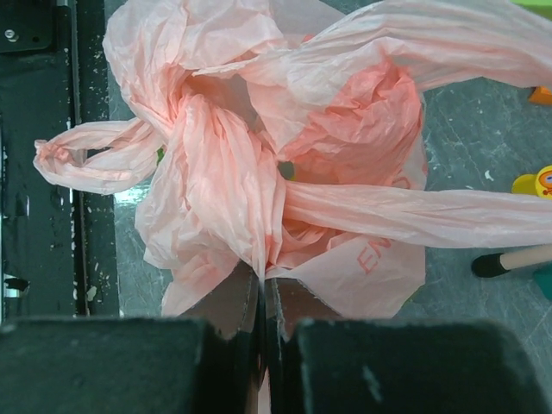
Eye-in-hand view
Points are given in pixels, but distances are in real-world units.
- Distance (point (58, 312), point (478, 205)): 32.5 centimetres
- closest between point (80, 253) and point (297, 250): Point (297, 250)
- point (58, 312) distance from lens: 30.7 centimetres
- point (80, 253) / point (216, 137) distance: 26.2 centimetres
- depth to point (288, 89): 11.1 centimetres
